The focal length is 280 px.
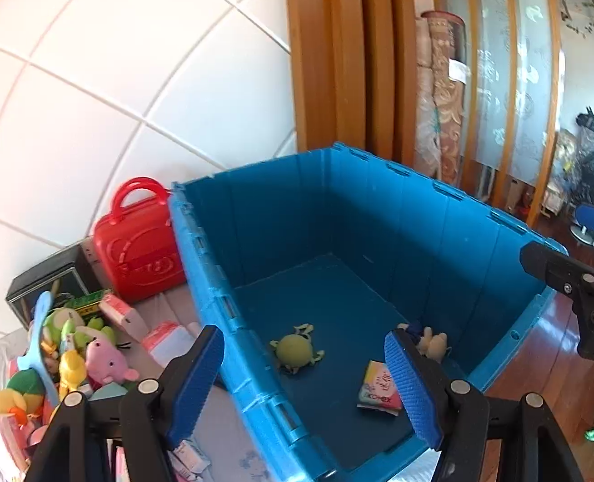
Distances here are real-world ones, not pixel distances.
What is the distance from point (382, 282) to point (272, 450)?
20.19 inches

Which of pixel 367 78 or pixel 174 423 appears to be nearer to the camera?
pixel 174 423

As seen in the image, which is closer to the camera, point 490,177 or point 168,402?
point 168,402

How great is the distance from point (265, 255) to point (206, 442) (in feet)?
1.45

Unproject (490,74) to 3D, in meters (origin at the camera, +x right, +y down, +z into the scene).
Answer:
(0.898, -0.805, 0.904)

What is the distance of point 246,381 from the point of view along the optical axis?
0.546 ft

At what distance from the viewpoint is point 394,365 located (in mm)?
100

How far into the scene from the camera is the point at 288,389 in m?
0.44

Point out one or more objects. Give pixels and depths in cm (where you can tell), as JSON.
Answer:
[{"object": "blue cape", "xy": [415, 329]}, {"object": "big blue crate", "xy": [197, 242], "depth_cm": 30.7}, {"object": "tissue pack", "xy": [378, 389], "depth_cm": 38.5}, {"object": "black box", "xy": [47, 282]}, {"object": "red toy case", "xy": [138, 251], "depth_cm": 58.5}, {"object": "green frog toy", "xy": [295, 351], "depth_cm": 47.2}]

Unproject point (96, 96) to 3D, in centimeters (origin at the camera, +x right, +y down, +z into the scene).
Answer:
(-50.2, -37.3, 49.8)

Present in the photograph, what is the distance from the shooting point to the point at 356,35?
64.1 cm

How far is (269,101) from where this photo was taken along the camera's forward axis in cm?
77.0

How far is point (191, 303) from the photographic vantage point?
2.099 feet

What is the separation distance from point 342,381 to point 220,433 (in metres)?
0.24

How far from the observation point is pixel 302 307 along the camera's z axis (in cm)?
61.0

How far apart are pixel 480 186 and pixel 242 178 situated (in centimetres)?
134.8

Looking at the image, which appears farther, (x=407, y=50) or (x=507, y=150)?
(x=507, y=150)

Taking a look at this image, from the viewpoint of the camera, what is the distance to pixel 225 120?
72.9cm
